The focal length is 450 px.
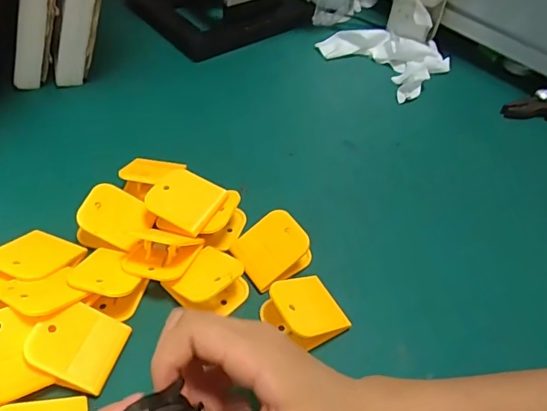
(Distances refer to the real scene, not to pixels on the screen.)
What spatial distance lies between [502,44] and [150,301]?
0.52 metres

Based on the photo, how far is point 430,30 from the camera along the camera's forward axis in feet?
1.83

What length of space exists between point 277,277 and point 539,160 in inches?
13.49

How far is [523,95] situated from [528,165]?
8.1cm

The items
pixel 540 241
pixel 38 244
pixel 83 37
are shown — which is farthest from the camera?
pixel 540 241

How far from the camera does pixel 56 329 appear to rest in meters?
0.29

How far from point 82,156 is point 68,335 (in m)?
0.26

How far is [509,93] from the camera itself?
52.4cm

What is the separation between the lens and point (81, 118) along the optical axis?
49.9 centimetres

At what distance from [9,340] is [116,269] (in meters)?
0.08

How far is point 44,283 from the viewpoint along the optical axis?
31.0 cm

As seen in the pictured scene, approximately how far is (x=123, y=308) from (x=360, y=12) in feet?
1.75

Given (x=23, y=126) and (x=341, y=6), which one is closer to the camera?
(x=23, y=126)

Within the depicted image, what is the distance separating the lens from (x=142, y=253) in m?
0.34

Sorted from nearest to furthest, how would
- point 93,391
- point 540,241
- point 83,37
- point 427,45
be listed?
point 93,391 < point 83,37 < point 540,241 < point 427,45

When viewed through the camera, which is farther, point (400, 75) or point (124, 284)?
point (400, 75)

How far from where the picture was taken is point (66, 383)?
284 mm

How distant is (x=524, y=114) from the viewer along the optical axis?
1.675 feet

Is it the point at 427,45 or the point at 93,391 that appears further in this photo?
the point at 427,45

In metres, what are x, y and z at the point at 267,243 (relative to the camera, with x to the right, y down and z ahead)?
(-0.005, 0.030, 0.358)

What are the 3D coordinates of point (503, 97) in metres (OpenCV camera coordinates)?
(0.264, -0.123, 0.519)

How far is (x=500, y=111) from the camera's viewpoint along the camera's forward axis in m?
0.51

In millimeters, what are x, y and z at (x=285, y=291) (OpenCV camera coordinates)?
(9, 60, 317)
